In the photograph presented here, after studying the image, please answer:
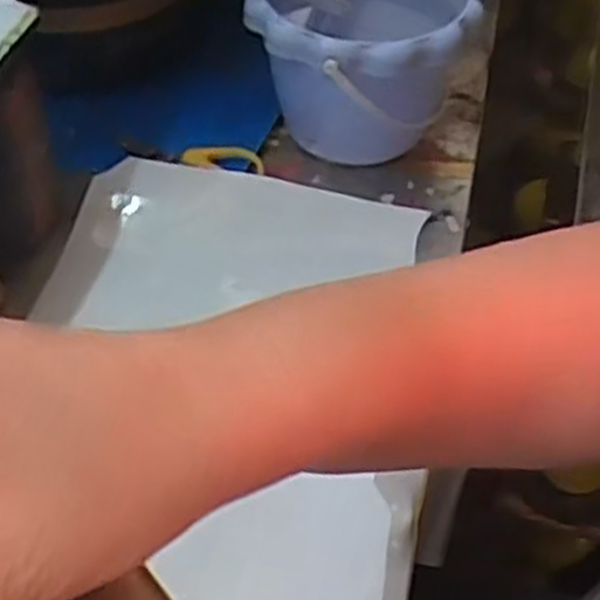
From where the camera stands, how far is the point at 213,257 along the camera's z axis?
1.877 feet

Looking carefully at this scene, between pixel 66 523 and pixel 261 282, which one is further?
pixel 261 282

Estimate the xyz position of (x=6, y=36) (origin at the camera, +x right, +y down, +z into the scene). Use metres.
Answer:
(-0.163, -0.146, 0.500)

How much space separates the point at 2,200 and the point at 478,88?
1.272ft

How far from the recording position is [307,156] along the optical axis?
657 mm

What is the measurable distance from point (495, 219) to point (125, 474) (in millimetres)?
1097

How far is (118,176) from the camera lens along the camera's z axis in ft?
1.999

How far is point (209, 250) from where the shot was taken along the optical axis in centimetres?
57.3

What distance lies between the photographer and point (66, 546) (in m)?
0.175

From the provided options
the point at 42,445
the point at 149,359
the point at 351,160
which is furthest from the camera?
the point at 351,160

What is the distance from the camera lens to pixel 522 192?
1.257m

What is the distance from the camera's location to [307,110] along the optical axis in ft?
2.010

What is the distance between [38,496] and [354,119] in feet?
1.508

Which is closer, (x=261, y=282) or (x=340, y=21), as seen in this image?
(x=261, y=282)

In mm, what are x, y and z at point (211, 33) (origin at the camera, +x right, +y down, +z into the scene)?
(-68, -205, 687)

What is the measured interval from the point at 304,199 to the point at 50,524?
0.439 meters

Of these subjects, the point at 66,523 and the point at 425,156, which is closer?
the point at 66,523

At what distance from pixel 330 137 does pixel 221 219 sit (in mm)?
108

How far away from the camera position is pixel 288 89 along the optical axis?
0.609 metres

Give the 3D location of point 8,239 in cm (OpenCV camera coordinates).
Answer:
(-17.7, -3.7, 54.0)

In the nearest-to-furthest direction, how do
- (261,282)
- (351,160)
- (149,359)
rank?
(149,359) < (261,282) < (351,160)

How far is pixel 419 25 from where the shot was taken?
0.659 m
